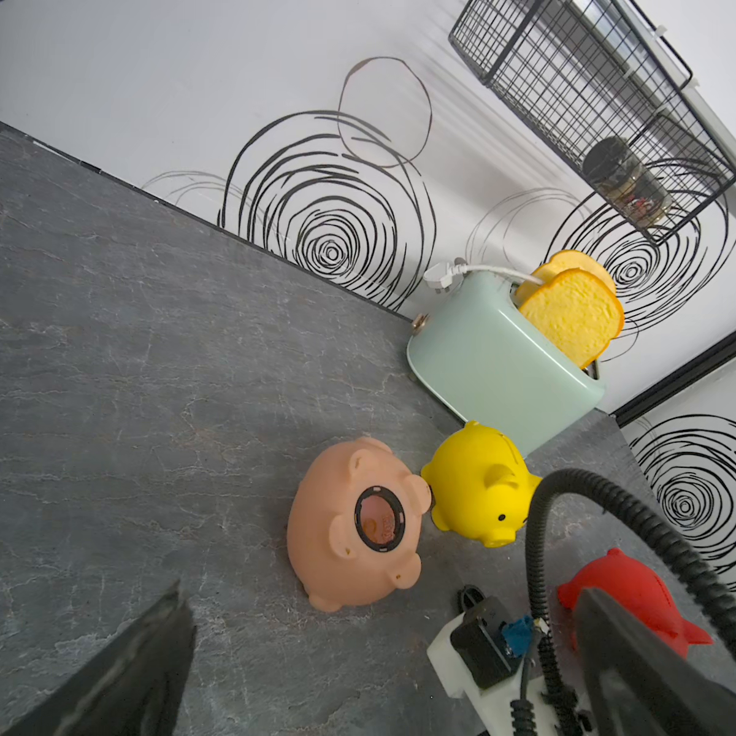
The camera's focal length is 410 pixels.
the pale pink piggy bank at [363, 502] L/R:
Left.
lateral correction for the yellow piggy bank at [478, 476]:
Right.
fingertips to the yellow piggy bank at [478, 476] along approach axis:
261 mm.
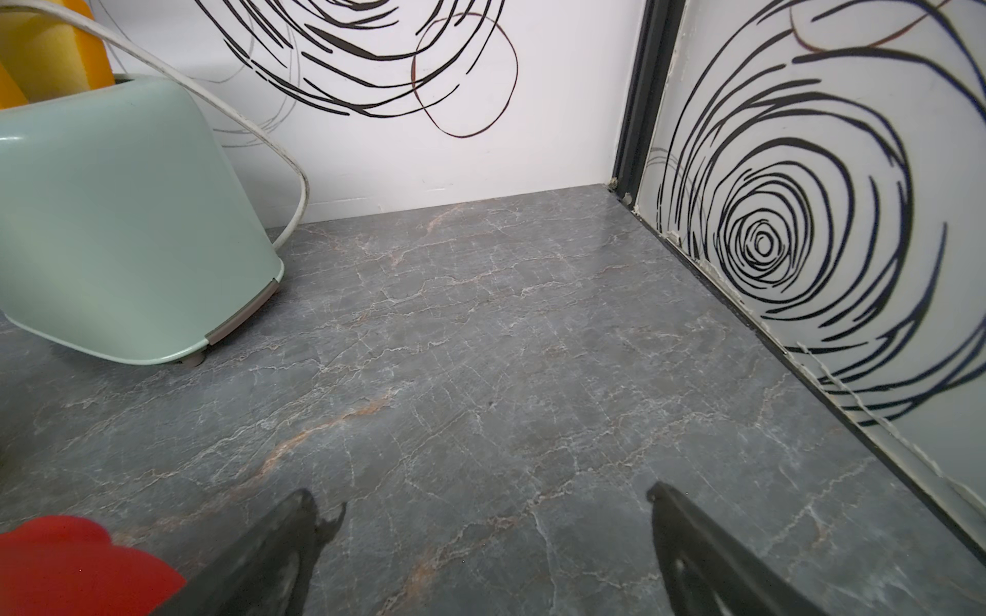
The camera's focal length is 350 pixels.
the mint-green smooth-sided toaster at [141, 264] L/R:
Left.
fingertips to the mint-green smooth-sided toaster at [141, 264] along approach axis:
138 mm.
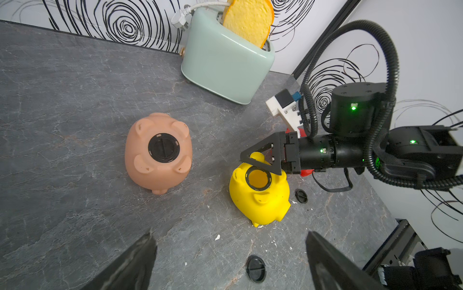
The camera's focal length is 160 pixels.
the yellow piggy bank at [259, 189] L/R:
Right.
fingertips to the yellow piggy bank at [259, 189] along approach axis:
162 mm.
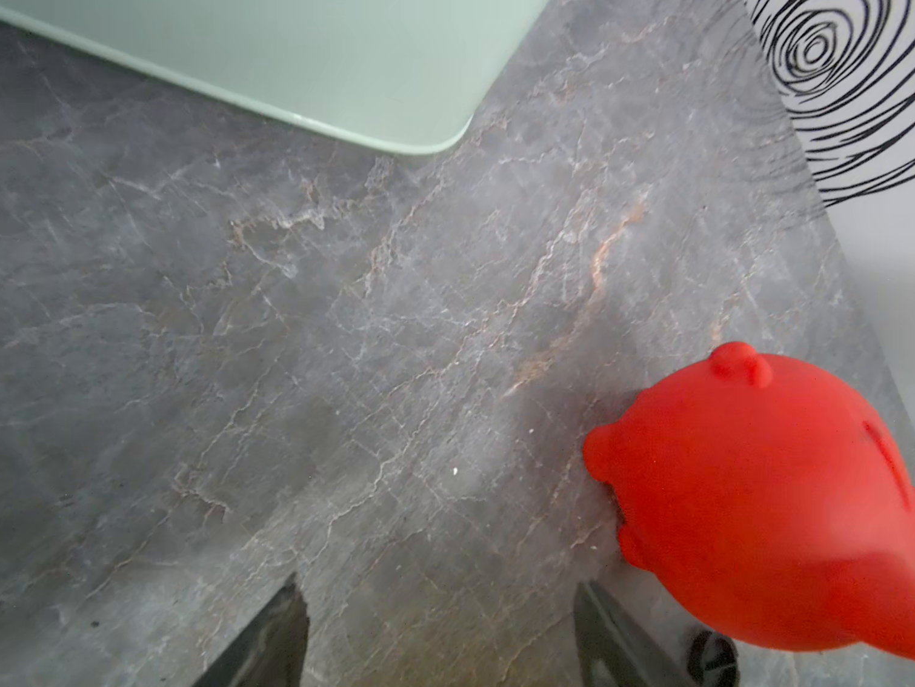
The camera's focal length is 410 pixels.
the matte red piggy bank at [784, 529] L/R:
Right.
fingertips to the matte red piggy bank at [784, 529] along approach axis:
40 mm.
